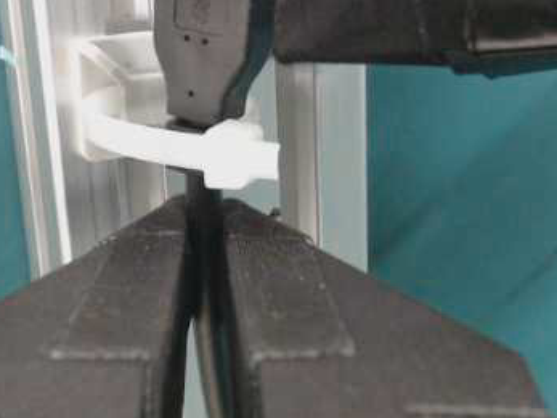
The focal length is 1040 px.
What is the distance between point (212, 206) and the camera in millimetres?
156

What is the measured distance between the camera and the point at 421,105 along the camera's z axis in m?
0.237

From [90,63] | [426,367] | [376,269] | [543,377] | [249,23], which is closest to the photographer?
[426,367]

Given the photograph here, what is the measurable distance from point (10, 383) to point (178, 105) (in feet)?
0.266

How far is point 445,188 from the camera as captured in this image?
24.7 centimetres

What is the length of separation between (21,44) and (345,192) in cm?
6.7

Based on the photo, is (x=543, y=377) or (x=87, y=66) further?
(x=543, y=377)

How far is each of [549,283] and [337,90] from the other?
0.105 m

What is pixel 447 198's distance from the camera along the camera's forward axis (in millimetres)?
248

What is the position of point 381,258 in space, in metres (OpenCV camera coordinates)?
(0.024, 0.011, 0.244)

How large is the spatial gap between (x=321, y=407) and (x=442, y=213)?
0.173 metres

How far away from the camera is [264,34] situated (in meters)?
0.152

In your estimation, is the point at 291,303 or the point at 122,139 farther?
the point at 122,139

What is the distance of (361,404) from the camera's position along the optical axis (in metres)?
0.081

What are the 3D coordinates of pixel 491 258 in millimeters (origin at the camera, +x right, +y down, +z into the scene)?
(52, 12, 260)

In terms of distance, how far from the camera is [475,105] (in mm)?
244

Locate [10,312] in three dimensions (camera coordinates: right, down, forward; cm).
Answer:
(-2.6, 1.0, 9.8)

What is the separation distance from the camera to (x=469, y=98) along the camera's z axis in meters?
0.242

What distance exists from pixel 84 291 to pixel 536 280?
183 mm

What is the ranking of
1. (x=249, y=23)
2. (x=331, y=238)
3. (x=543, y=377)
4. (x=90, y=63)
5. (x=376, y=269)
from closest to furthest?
(x=249, y=23)
(x=90, y=63)
(x=331, y=238)
(x=376, y=269)
(x=543, y=377)

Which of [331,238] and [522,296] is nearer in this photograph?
[331,238]

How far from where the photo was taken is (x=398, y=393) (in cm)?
8.2
